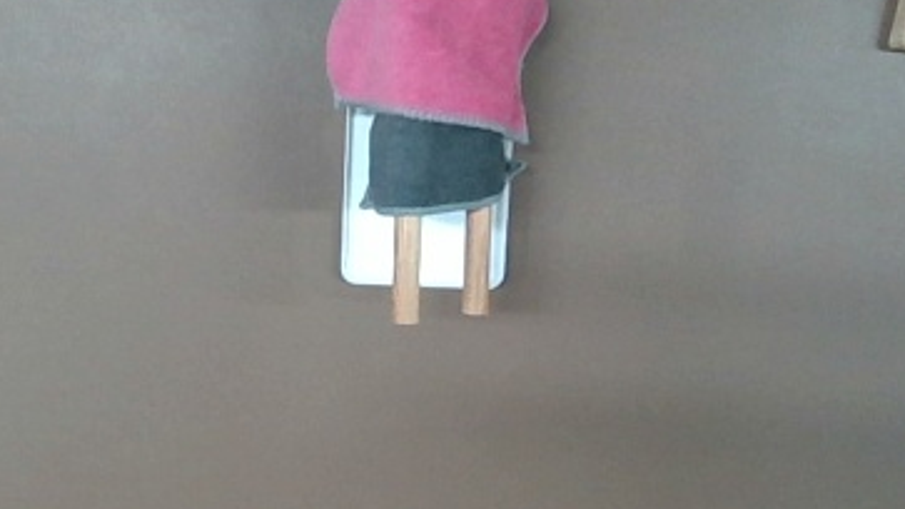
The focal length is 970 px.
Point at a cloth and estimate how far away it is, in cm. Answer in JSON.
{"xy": [435, 26], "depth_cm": 48.5}
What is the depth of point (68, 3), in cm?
62.0
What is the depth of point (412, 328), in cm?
64.5
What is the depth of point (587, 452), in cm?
65.4
